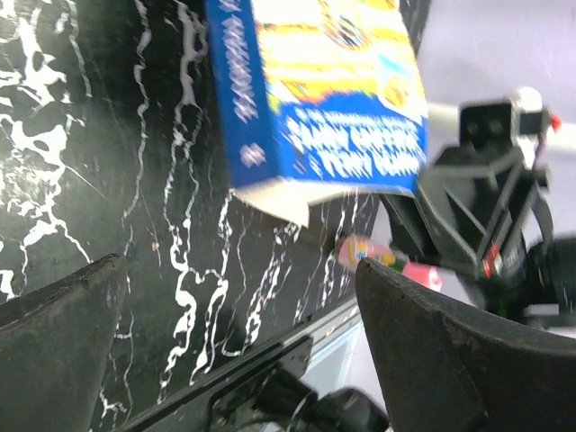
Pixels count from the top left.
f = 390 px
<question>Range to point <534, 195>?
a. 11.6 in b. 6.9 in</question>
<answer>a</answer>
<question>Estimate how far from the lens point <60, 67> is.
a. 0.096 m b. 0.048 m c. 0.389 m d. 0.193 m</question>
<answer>d</answer>
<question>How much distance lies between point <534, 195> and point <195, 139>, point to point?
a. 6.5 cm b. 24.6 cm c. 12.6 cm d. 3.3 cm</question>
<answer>b</answer>
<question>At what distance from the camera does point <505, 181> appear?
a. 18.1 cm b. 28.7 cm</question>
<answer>b</answer>
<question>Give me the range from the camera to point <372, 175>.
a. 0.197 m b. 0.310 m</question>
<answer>a</answer>
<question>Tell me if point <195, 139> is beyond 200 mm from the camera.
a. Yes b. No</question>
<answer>a</answer>
